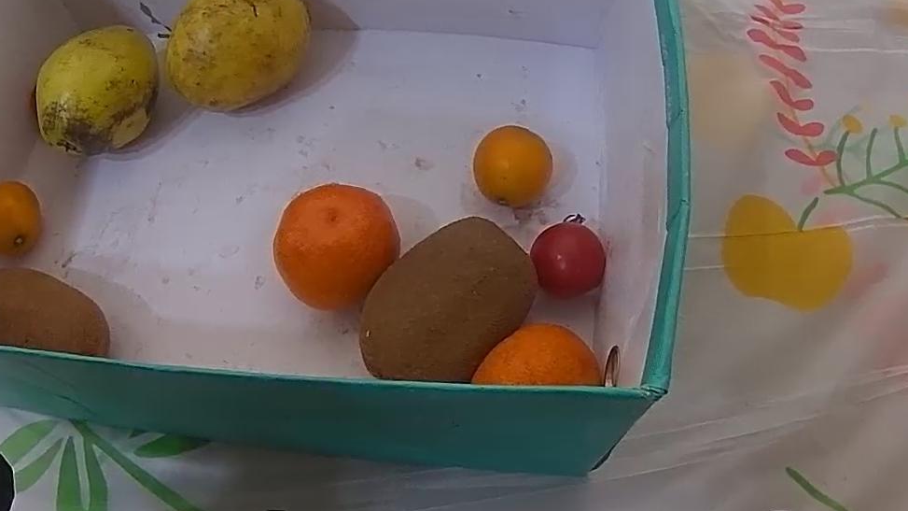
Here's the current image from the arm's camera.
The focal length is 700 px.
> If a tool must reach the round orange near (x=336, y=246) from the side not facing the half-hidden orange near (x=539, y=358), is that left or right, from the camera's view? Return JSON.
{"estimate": "left"}
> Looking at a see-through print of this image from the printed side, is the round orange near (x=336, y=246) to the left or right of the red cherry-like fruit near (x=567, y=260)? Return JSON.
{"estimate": "left"}
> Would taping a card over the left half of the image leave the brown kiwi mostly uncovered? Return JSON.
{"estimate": "no"}
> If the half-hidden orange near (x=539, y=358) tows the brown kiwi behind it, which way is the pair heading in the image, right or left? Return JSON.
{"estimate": "right"}
